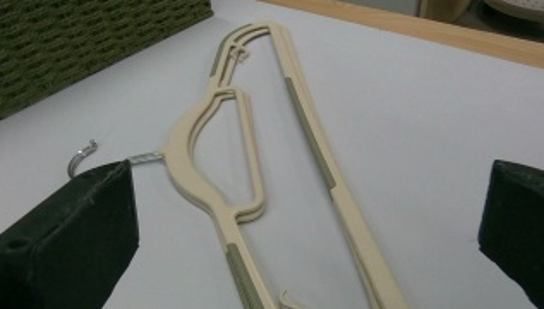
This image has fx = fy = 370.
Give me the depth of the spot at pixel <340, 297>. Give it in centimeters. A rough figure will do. 20
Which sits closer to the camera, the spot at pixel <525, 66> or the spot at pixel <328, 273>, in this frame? spot at pixel <328, 273>
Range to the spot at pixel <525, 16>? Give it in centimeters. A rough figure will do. 153
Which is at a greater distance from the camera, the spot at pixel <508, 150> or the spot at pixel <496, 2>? spot at pixel <496, 2>
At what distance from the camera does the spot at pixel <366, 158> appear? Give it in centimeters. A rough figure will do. 28
